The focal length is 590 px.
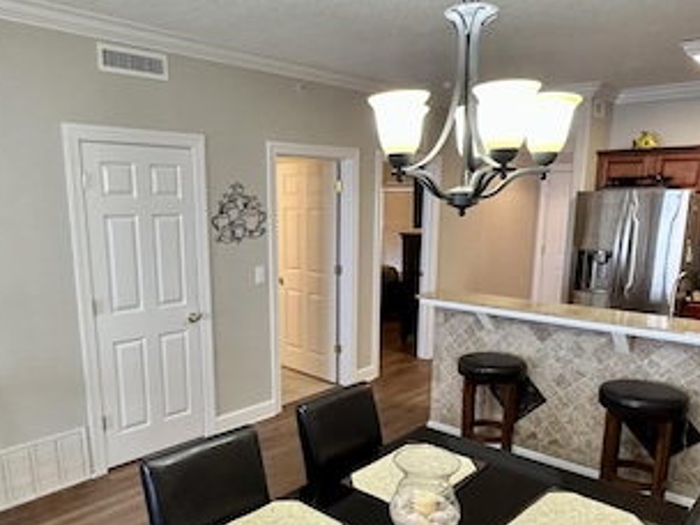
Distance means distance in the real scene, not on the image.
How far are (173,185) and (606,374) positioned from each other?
2752 mm

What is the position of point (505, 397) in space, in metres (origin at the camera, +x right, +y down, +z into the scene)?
(0.90, 0.82, 3.44)

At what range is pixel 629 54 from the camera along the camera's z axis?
4.19 metres

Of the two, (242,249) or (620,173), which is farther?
(620,173)

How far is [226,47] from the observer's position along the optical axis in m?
3.73

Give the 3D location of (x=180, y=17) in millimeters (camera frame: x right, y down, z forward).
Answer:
(-894, -1242, 3174)

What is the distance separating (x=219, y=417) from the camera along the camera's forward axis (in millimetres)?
4000

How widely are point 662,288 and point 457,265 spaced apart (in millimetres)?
1691

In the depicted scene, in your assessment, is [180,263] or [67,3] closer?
[67,3]

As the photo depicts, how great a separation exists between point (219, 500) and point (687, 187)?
483 cm

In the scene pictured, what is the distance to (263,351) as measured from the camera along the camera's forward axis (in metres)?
4.27

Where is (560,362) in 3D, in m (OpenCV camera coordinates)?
(1.22, 0.61, 3.46)

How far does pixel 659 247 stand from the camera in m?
4.93

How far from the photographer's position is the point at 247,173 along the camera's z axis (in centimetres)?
402

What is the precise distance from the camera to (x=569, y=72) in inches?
187

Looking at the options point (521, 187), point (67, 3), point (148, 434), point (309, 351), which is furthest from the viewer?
point (521, 187)

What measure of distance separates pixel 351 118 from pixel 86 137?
215 cm

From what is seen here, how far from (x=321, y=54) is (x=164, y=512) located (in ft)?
10.4

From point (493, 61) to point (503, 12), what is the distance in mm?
986

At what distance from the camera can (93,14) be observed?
3.10m

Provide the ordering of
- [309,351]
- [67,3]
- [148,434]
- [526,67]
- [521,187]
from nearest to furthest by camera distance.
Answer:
1. [67,3]
2. [148,434]
3. [526,67]
4. [309,351]
5. [521,187]

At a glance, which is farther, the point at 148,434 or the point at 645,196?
the point at 645,196

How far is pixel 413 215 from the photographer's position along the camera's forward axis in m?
7.41
